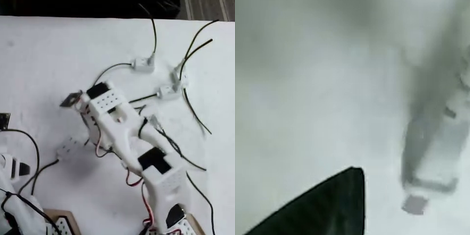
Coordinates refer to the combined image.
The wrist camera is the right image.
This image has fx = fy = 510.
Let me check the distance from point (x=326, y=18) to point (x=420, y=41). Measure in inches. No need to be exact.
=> It's about 1 inch.
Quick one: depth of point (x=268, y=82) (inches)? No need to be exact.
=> Approximately 6 inches.
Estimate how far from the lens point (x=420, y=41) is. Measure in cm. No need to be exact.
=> It's 14 centimetres away.
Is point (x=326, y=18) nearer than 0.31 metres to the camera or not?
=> Yes.
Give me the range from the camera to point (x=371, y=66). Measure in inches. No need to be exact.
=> Point (x=371, y=66) sits about 6 inches away.
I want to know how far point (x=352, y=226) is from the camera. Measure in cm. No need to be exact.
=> Roughly 12 centimetres.
